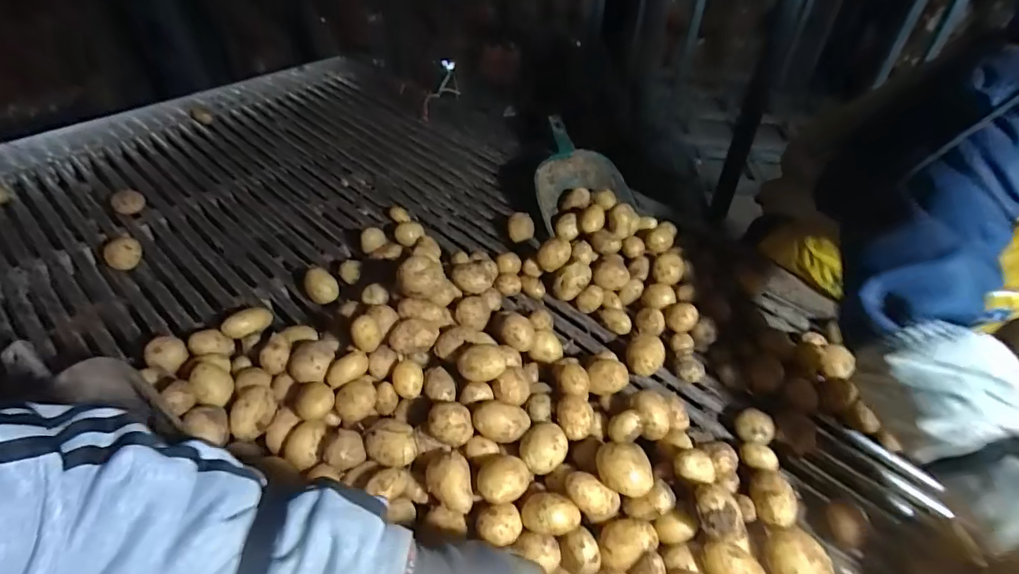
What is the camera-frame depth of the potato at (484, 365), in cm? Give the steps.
Edge pixels: (456, 363), (507, 363)
True span across the view ~ 6.2 cm
Apparent span = 507 - 456 = 51 px
Focal length ~ 480 px
Depth = focal length * true span / apparent span = 480 * 6.2 / 51 = 58.4 cm
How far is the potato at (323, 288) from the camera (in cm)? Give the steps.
Edge pixels: (320, 267), (320, 305)
True span across the view ~ 5.9 cm
Apparent span = 305 - 267 = 38 px
Depth = focal length * true span / apparent span = 480 * 5.9 / 38 = 74.5 cm
